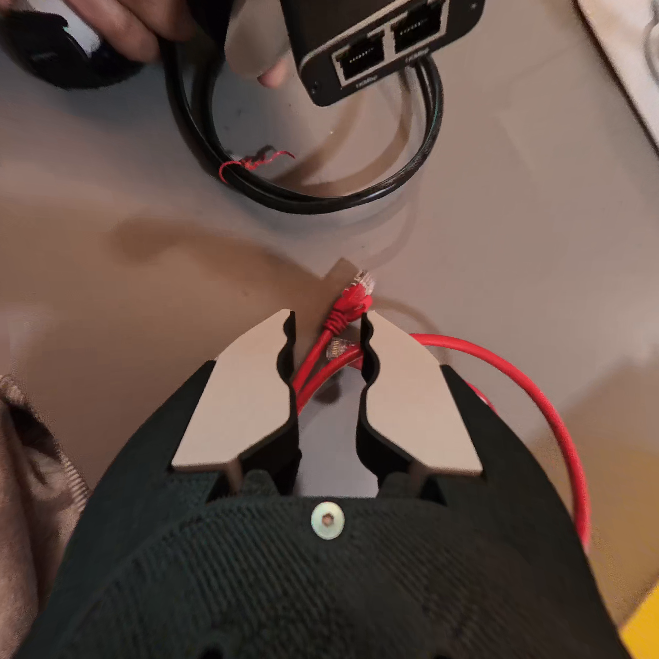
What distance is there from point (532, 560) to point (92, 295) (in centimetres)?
17.4

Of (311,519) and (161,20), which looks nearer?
(311,519)

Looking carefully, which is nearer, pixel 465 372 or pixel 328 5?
pixel 328 5

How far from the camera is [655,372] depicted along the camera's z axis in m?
0.217

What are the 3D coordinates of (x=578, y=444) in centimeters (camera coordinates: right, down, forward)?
(17.0, 7.9, 18.9)

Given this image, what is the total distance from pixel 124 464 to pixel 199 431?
16 mm

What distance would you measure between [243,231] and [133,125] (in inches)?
2.88

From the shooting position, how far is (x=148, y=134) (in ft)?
0.462

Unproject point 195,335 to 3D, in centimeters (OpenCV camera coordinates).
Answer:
(-6.6, 0.3, 13.6)

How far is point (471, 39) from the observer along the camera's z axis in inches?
8.17

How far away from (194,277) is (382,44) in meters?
0.116

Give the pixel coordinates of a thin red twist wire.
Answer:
[249, 164]

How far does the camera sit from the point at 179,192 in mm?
142

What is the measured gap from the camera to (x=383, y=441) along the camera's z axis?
6.9cm

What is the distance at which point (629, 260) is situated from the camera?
0.225 m

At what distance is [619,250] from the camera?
223mm

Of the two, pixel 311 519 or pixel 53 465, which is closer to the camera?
pixel 311 519

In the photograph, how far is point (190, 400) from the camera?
0.259 ft
